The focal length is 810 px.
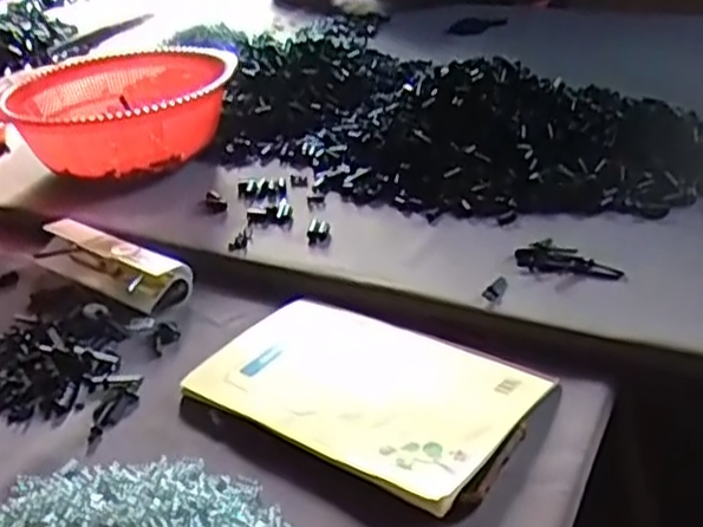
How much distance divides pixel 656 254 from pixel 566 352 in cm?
14.5

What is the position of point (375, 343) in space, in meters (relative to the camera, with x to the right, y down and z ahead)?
(0.017, 0.057, 0.578)

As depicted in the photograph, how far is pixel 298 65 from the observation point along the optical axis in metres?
0.990

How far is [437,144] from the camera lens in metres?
0.766

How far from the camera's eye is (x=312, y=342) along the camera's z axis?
575 millimetres

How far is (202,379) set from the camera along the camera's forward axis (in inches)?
21.63

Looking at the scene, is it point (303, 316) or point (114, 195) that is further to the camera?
point (114, 195)

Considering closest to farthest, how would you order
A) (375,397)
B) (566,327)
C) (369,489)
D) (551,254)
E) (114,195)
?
(369,489) → (375,397) → (566,327) → (551,254) → (114,195)

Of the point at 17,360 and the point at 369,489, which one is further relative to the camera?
the point at 17,360

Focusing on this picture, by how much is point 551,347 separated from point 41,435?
346 millimetres

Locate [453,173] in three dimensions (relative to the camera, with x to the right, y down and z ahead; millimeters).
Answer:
(93, -82, 737)

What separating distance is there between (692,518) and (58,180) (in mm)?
678

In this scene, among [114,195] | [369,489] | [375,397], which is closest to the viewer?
[369,489]

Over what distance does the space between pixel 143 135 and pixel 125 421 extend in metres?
0.356

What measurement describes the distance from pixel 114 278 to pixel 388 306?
0.777 feet

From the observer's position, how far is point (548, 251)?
642 millimetres

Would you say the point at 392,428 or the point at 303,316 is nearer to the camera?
the point at 392,428

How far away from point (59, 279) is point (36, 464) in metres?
0.237

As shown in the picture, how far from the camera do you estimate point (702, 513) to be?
2.141 feet

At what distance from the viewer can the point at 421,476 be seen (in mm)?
449

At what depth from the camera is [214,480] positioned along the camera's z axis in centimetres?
46.6

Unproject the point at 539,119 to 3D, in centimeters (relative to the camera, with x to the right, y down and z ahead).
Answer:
(18.5, -14.1, 79.4)

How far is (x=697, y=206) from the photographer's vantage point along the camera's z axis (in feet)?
2.232
